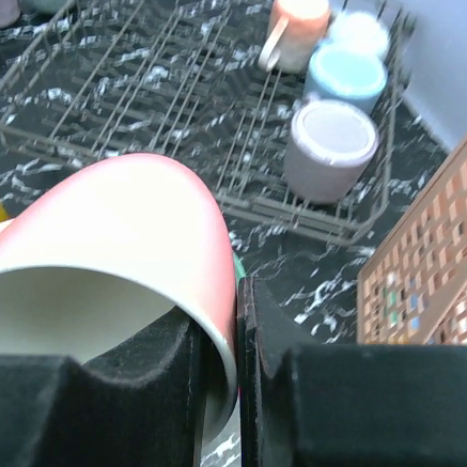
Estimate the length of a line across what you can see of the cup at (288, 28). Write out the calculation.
True size ≈ 8.0 cm
Edge pixels: (269, 23), (322, 37)
Size in the image = sqrt((322 - 269)^2 + (37 - 23)^2) = 55 px
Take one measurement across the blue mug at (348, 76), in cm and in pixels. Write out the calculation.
True size ≈ 10.1 cm
Edge pixels: (308, 66), (385, 85)
Size in the image = sqrt((385 - 308)^2 + (85 - 66)^2) = 79 px
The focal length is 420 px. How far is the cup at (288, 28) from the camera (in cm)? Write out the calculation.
Depth = focal length * true size / size in the image = 420 * 8.0 / 55 = 61.1 cm
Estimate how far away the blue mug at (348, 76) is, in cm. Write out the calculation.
Depth = focal length * true size / size in the image = 420 * 10.1 / 79 = 53.7 cm
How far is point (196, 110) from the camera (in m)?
0.601
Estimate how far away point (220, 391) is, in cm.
11.9
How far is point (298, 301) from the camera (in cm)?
47.6
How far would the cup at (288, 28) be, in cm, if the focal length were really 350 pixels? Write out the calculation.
Depth = focal length * true size / size in the image = 350 * 8.0 / 55 = 50.9 cm
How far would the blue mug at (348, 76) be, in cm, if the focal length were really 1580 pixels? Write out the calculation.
Depth = focal length * true size / size in the image = 1580 * 10.1 / 79 = 202.0 cm
